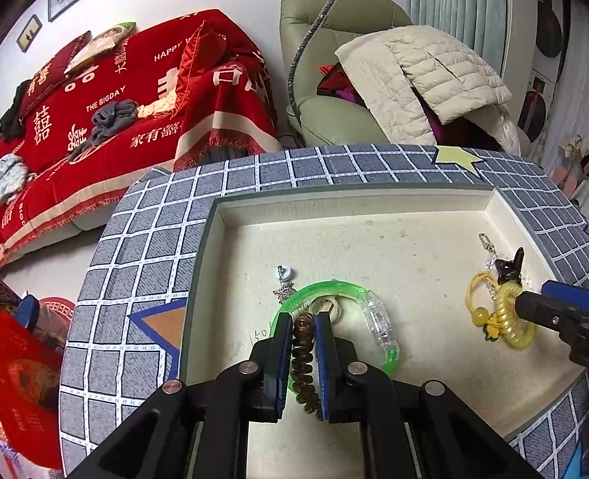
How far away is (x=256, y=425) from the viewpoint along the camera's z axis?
0.367 feet

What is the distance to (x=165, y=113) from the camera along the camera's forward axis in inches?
34.58

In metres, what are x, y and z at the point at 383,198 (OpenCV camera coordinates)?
(0.079, -0.038, 0.213)

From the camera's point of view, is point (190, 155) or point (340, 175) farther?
point (190, 155)

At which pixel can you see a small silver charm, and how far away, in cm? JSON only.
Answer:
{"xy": [284, 279], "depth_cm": 17.6}

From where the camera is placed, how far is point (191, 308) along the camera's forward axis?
13.6cm

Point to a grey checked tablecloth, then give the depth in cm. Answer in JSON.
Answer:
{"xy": [142, 242], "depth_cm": 22.2}

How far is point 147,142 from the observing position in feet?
2.404

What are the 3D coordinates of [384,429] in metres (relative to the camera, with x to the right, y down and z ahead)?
(0.021, 0.045, 0.044)

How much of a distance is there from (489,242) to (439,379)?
15.3cm

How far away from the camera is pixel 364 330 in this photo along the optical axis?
5.83 inches

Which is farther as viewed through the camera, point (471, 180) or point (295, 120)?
point (295, 120)

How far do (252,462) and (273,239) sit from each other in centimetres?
16.8

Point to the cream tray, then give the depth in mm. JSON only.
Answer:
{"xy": [384, 206], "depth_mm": 217}

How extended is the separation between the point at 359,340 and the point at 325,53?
1100mm

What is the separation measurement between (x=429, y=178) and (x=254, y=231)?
0.217 m

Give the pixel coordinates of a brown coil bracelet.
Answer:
(303, 355)

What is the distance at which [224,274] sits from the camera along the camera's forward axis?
0.186 meters

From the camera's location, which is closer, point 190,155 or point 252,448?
point 252,448

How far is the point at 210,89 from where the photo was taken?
0.620 m

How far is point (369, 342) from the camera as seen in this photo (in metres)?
0.142

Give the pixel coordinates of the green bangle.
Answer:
(343, 291)
